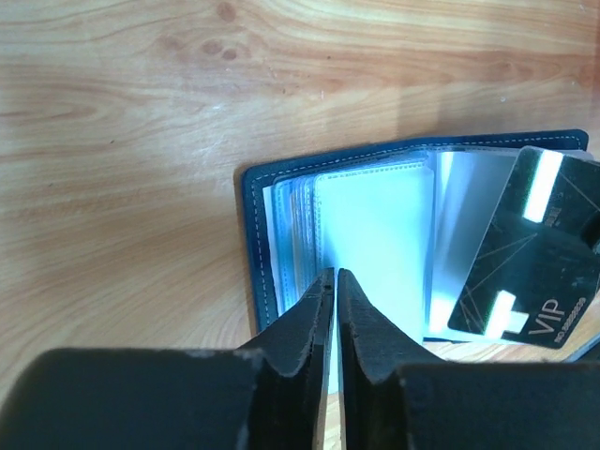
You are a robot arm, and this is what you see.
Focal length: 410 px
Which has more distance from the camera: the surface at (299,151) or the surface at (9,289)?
the surface at (299,151)

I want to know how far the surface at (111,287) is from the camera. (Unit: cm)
about 12.6 centimetres

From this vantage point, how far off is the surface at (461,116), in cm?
about 18.3 centimetres

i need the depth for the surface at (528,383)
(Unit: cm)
about 3.0 centimetres

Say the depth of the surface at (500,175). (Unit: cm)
about 15.6 centimetres

